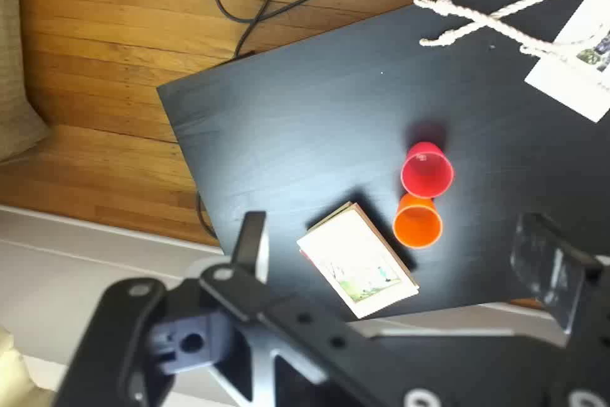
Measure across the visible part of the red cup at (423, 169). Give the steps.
Physical size ≈ 8.5 cm
Endpoints: (404, 161), (452, 181)
Size in pixels = √((452 − 404)² + (181 − 161)²) = 52 px
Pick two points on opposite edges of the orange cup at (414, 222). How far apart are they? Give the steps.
Physical size ≈ 8.5 cm
Endpoints: (395, 216), (442, 231)
Size in pixels = √((442 − 395)² + (231 − 216)²) = 49 px
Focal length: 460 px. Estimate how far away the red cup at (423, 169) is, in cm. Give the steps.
Depth = focal length × physical size ÷ size in pixels = 460 × 8.5 ÷ 52 = 75.2 cm
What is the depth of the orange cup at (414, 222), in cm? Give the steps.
Depth = focal length × physical size ÷ size in pixels = 460 × 8.5 ÷ 49 = 79.8 cm
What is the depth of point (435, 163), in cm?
76.5
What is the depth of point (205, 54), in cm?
133.7
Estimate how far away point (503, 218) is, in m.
0.786
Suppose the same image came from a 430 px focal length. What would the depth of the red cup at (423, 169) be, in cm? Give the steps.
Depth = focal length × physical size ÷ size in pixels = 430 × 8.5 ÷ 52 = 70.3 cm
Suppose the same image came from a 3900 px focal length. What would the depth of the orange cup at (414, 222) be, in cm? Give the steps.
Depth = focal length × physical size ÷ size in pixels = 3900 × 8.5 ÷ 49 = 676.5 cm
